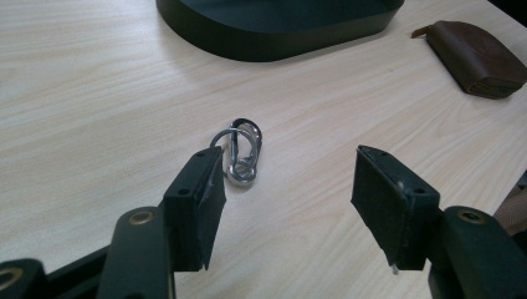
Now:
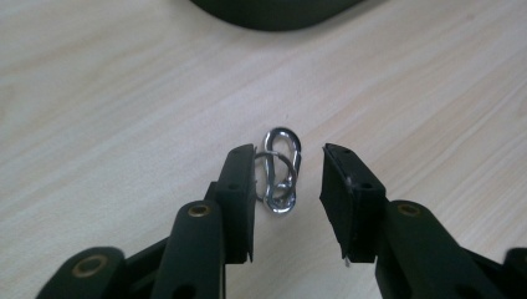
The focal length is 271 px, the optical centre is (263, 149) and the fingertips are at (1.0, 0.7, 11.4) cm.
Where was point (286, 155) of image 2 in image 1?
[250, 134]
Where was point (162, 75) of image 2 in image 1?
[148, 77]
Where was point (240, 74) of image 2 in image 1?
[213, 83]
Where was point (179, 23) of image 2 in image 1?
[168, 46]
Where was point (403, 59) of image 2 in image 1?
[343, 89]
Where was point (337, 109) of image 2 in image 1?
[293, 115]
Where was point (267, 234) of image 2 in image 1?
[232, 204]
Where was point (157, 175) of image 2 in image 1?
[129, 146]
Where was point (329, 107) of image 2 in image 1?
[286, 114]
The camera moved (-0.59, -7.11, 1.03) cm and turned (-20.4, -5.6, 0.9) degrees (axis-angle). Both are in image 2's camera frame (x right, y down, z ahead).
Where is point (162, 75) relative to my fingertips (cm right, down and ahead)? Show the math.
In image 1: (148, 77)
Lens distortion: small
With the camera's turn undone = (148, 77) rotated by (20.4, 5.6, -0.9) degrees = (159, -35)
Parallax in y = -35 - 75 = -110 px
Pixels from centre = -35 - 149 = -184 px
Depth = (focal length * move down - pixels from centre * move ahead) / parallax = (271 * (-7.11) - (-184) * 1.03) / (-110) = (-1926.81 - (-189.52)) / (-110) = -1737.29 / (-110) = 15.8 cm
Right of the camera = (x - centre x) * depth / focal length = (162 - 263) * 15.8 / 271 = -5.9 cm
Down from the camera = (y - centre y) * depth / focal length = (75 - 149) * 15.8 / 271 = -4.3 cm
From the fingertips = (right, down, depth) - fingertips = (-5.9, -4.3, 15.8) - (1.0, 0.7, 11.4) = (-6.9, -5.0, 4.4) cm
Between the fingers? no
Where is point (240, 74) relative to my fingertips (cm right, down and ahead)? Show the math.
In image 1: (213, 83)
Lens distortion: small
With the camera's turn undone = (213, 83) rotated by (20.4, 5.6, -0.9) degrees = (232, -32)
Parallax in y = -32 - 74 = -106 px
Pixels from centre = -32 - 149 = -181 px
Depth = (focal length * move down - pixels from centre * move ahead) / parallax = (271 * (-7.11) - (-181) * 1.03) / (-106) = (-1926.81 - (-186.43)) / (-106) = -1740.38 / (-106) = 16.4 cm
Right of the camera = (x - centre x) * depth / focal length = (240 - 263) * 16.4 / 271 = -1.4 cm
Down from the camera = (y - centre y) * depth / focal length = (74 - 149) * 16.4 / 271 = -4.5 cm
From the fingertips = (right, down, depth) - fingertips = (-1.4, -4.5, 16.4) - (1.0, 0.7, 11.4) = (-2.4, -5.2, 5.0) cm
Between the fingers? no
